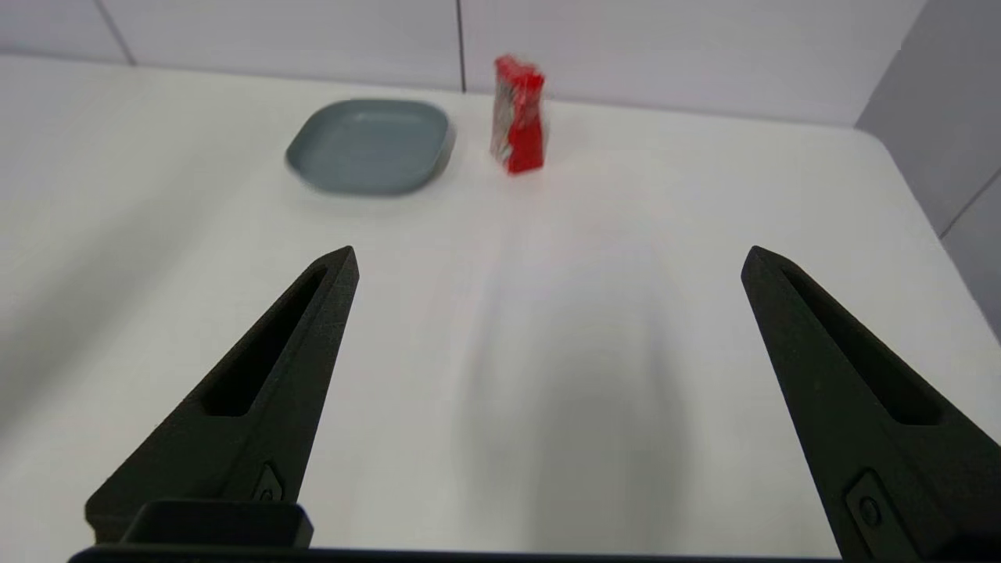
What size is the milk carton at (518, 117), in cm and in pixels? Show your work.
Real span ≈ 9.3 cm
Opposite edges: (516, 174), (521, 61)
Span in the image = √((521 − 516)² + (174 − 61)²) = 113 px
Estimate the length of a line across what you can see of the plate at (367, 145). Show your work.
Real span ≈ 15.0 cm
Opposite edges: (290, 144), (451, 150)
Span in the image = √((451 − 290)² + (150 − 144)²) = 161 px
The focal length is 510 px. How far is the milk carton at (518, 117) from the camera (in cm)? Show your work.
Distance = focal length × real span / span in the image = 510 × 9.3 / 113 = 42.0 cm
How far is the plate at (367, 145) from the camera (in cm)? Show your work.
Distance = focal length × real span / span in the image = 510 × 15.0 / 161 = 47.5 cm
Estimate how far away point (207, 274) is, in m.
0.365
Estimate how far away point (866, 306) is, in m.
0.341
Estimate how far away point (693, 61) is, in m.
0.495
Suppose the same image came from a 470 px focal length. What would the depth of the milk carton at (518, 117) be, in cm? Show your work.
Distance = focal length × real span / span in the image = 470 × 9.3 / 113 = 38.7 cm
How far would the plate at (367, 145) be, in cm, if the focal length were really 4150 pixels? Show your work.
Distance = focal length × real span / span in the image = 4150 × 15.0 / 161 = 386.6 cm
